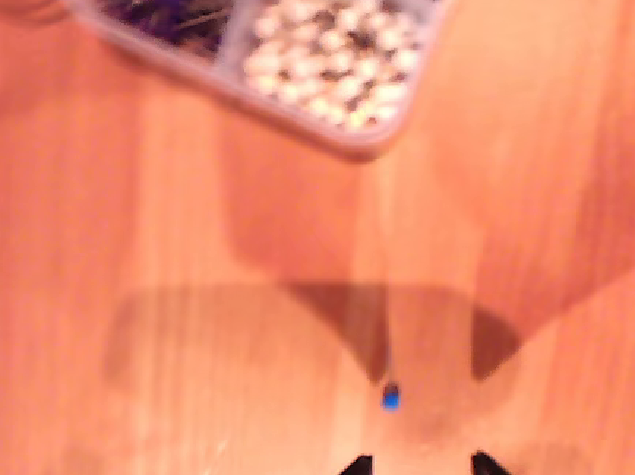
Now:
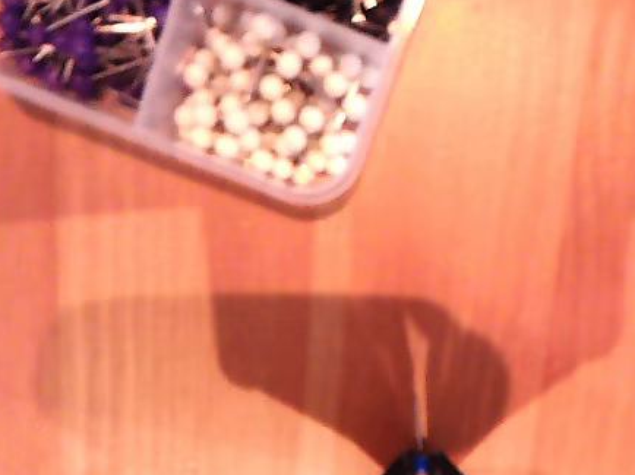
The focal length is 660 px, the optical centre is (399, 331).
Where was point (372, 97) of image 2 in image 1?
[420, 51]
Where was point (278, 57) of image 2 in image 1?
[339, 13]
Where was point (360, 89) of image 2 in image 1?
[410, 44]
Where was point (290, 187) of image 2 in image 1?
[342, 132]
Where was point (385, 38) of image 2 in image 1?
out of view
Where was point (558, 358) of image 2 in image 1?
[576, 299]
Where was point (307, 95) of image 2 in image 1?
[363, 48]
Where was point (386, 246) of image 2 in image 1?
[426, 189]
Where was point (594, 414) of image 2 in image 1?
[606, 352]
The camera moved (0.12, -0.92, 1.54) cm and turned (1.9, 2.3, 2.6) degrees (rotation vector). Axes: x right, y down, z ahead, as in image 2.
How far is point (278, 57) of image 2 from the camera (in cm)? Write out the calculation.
Match in image 1: (339, 13)
Lens distortion: small
With the camera's turn undone = (339, 13) rotated by (-1.9, -2.3, -2.6) degrees = (300, 42)
Disparity in x = 300 - 278 = 22 px
Pixels from centre = 300 - 399 = -99 px
Depth = (focal length · move right - pixels from centre · move ahead) / disparity = (660 · 0.12 - (-99) · 1.54) / 22 = (79.2 - (-152.46)) / 22 = 231.66 / 22 = 10.5 cm
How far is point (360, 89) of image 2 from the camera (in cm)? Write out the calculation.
Match in image 1: (410, 44)
Lens distortion: small
With the camera's turn undone = (410, 44) rotated by (-1.9, -2.3, -2.6) degrees = (371, 70)
Disparity in y = 70 - 89 = -19 px
Pixels from centre = 70 - 331 = -261 px
Depth = (focal length · move down - pixels from centre · move ahead) / disparity = (660 · (-0.92) - (-261) · 1.54) / (-19) = (-607.2 - (-401.94)) / (-19) = -205.26 / (-19) = 10.8 cm
